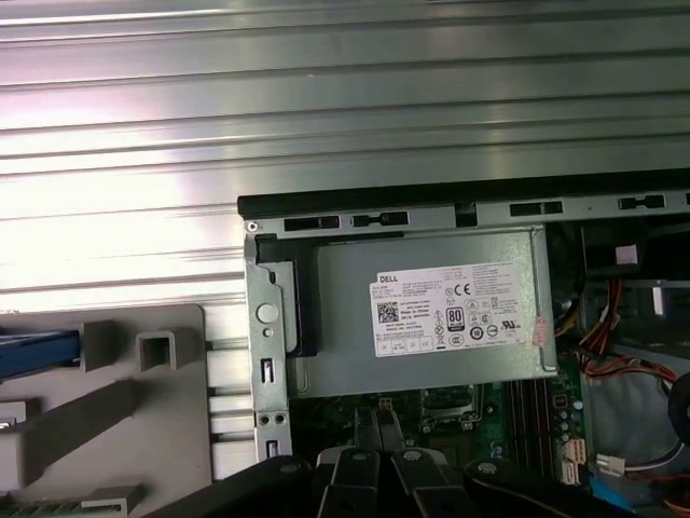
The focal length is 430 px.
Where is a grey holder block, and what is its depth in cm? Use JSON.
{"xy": [176, 348], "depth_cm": 32.8}
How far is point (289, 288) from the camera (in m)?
0.20
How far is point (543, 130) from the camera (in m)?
0.39
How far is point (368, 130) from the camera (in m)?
0.38
